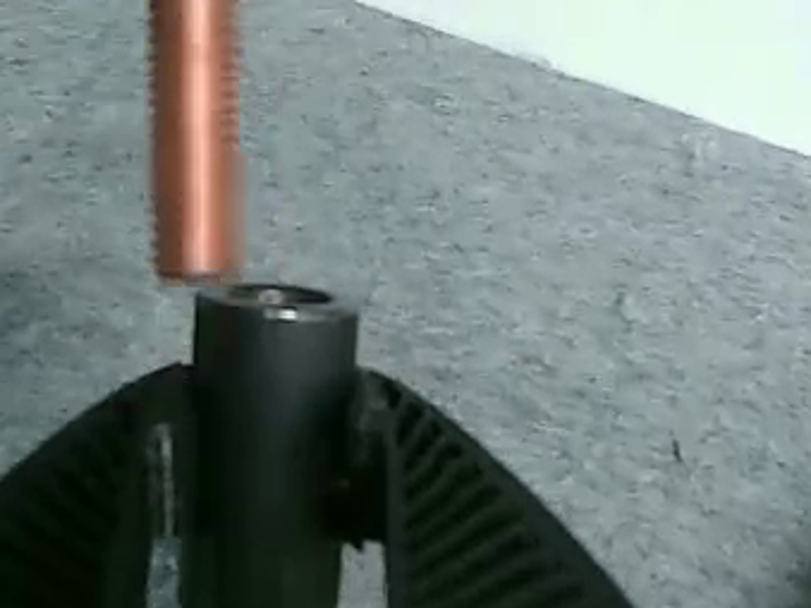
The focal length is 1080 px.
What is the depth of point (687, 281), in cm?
36.2
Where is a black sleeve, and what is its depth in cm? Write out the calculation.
Location: (266, 446)
Edges: (174, 453), (353, 465)
Span in the image = sqrt((353 - 174)**2 + (465 - 453)**2) = 179 px
True span ~ 2.1 cm
Depth = focal length * true span / span in the image = 1080 * 2.1 / 179 = 12.7 cm
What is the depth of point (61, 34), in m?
0.463
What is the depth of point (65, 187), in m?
0.369
